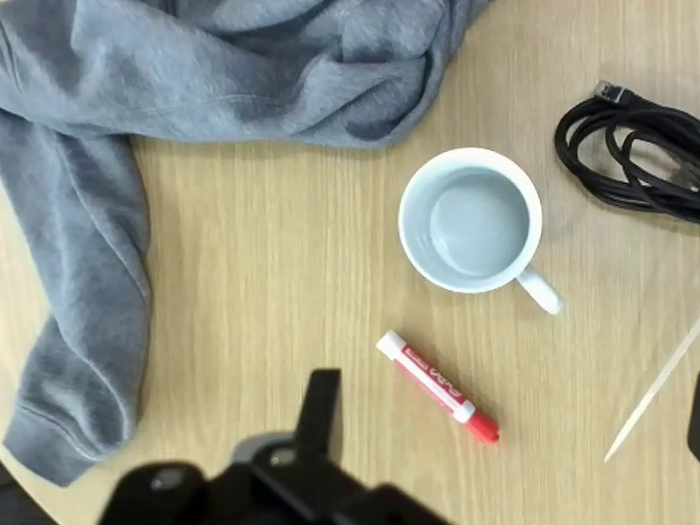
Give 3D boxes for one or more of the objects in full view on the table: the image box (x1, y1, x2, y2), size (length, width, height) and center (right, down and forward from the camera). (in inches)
- white mug: [399, 148, 563, 314]; [4.4, 3.7, 3.5]; [3.5, -0.7, 18.2] in

